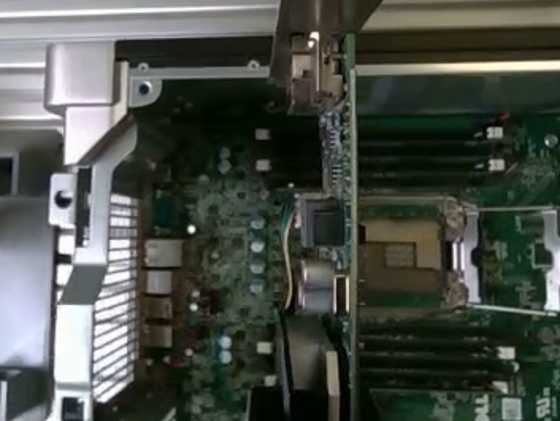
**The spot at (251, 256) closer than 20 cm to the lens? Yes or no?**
no

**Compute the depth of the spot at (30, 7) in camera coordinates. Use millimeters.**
458 mm

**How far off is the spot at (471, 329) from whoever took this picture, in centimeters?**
40.6 cm

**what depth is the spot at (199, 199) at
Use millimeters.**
423 mm

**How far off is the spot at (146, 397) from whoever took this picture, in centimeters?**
38.3 cm

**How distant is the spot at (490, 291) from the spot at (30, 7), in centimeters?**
38.8 cm

